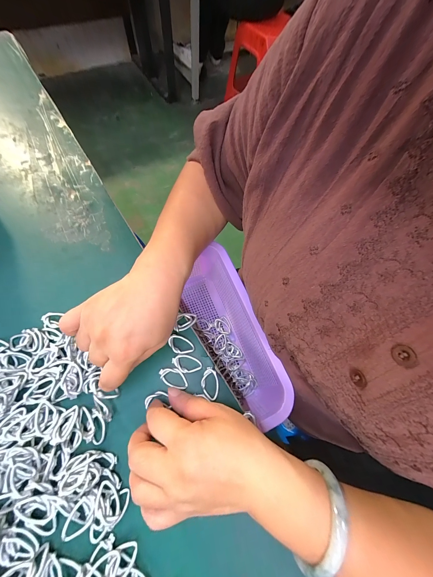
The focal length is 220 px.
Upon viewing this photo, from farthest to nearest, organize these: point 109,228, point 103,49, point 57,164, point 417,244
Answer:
1. point 103,49
2. point 57,164
3. point 109,228
4. point 417,244

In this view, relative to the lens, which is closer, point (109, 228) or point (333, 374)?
point (333, 374)

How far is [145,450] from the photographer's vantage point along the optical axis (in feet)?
0.58

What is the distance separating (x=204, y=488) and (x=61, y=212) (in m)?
0.37

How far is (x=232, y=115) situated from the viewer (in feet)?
0.77

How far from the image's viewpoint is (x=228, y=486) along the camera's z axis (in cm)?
16.5

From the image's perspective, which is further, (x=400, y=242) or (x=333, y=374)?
(x=333, y=374)

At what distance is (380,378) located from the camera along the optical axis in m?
0.15

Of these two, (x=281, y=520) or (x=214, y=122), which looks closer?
(x=281, y=520)

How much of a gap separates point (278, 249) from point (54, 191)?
342 mm

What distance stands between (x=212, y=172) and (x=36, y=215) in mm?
256

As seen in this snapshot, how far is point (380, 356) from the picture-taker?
15.5 centimetres

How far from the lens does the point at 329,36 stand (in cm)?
14.0

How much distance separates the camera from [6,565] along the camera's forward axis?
18.1cm

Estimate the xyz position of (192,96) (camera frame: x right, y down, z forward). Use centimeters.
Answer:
(-17.0, -136.7, 158.3)

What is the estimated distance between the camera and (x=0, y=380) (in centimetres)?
22.9

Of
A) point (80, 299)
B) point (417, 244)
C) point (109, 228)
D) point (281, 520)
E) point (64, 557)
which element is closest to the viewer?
point (417, 244)

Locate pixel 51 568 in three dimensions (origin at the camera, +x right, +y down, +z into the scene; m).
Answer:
(-0.138, 0.234, 0.186)

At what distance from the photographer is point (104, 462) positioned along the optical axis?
0.21 metres

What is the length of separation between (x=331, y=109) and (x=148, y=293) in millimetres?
194

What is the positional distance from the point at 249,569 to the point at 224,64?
2.47 m

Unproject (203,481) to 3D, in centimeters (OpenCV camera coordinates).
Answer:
(-1.0, 14.1, 16.2)

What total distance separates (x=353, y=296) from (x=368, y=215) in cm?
5.7
